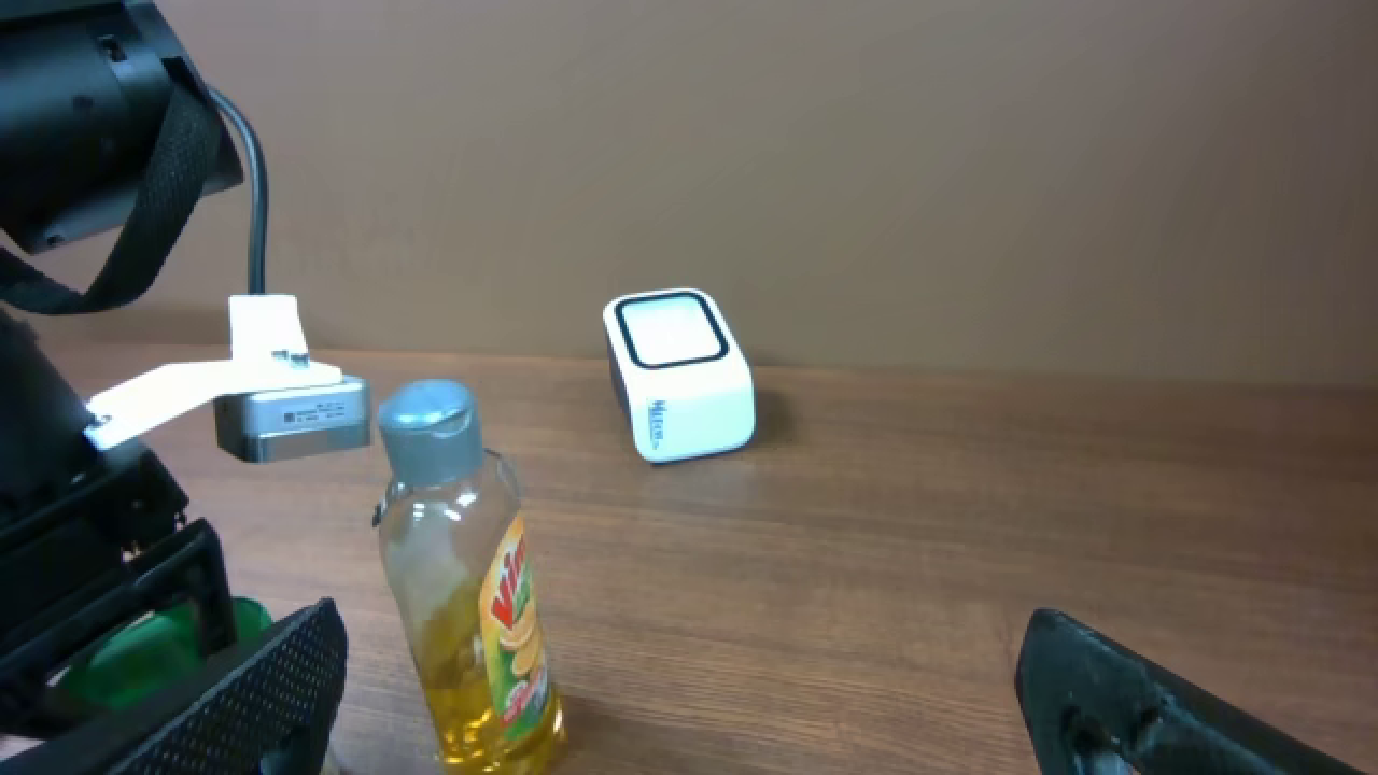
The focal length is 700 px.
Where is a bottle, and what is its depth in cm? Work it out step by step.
Pixel: (453, 530)
Edges: (395, 594), (528, 567)
Span in pixels = sqrt((528 - 395)**2 + (594 - 567)**2) = 136 px
True span ~ 4.4 cm
Depth = focal length * true span / span in pixels = 700 * 4.4 / 136 = 22.6 cm
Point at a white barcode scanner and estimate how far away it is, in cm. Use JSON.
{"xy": [681, 373], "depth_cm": 48.3}
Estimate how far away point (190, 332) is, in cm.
76.6
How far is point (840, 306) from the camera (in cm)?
59.6
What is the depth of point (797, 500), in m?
0.448
